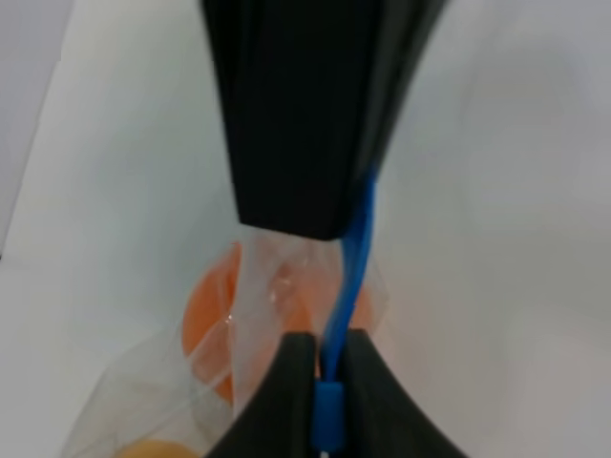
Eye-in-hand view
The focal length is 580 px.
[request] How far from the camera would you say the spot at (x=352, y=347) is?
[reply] In camera coordinates, the spot at (x=352, y=347) has a depth of 11cm.
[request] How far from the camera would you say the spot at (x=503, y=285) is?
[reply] In camera coordinates, the spot at (x=503, y=285) has a depth of 20cm.
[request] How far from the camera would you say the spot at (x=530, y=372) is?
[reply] In camera coordinates, the spot at (x=530, y=372) has a depth of 19cm.
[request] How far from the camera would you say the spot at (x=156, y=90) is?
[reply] In camera coordinates, the spot at (x=156, y=90) has a depth of 35cm.
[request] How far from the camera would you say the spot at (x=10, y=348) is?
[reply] In camera coordinates, the spot at (x=10, y=348) has a depth of 34cm.
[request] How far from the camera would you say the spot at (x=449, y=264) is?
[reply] In camera coordinates, the spot at (x=449, y=264) has a depth of 22cm.
